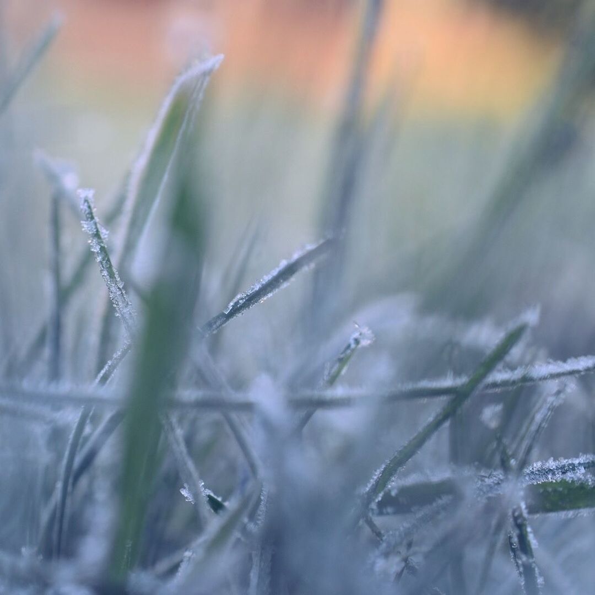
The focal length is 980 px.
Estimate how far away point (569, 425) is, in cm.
14.6
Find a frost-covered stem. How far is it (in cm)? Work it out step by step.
Location: (104, 378)
Endpoints: (57, 556), (92, 193)
Apparent size = sqrt((92 - 57)^2 + (556 - 193)^2) = 365 px
Physical size ≈ 4.0 cm
Depth = focal length * physical size / apparent size = 980 * 4.0 / 365 = 10.7 cm
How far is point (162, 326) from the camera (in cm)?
8.4
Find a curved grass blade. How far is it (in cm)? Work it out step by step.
Location: (157, 366)
Endpoints: (118, 580), (187, 155)
Apparent size = sqrt((187 - 118)^2 + (580 - 155)^2) = 431 px
Physical size ≈ 3.8 cm
Depth = focal length * physical size / apparent size = 980 * 3.8 / 431 = 8.6 cm
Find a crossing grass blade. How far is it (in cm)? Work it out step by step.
Location: (439, 417)
Endpoints: (363, 504), (525, 324)
Apparent size = sqrt((525 - 363)^2 + (504 - 324)^2) = 242 px
Physical size ≈ 2.6 cm
Depth = focal length * physical size / apparent size = 980 * 2.6 / 242 = 10.5 cm
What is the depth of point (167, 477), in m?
0.12
